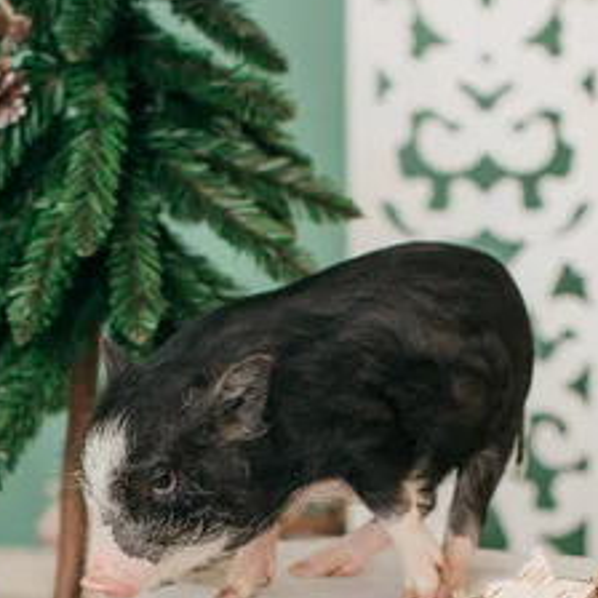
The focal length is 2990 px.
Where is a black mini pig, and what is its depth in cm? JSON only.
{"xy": [313, 420], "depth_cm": 213.7}
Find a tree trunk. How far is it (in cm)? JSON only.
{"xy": [73, 487], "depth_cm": 243.0}
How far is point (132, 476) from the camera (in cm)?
211.9
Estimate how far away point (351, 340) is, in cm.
214.9
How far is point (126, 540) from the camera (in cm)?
214.5
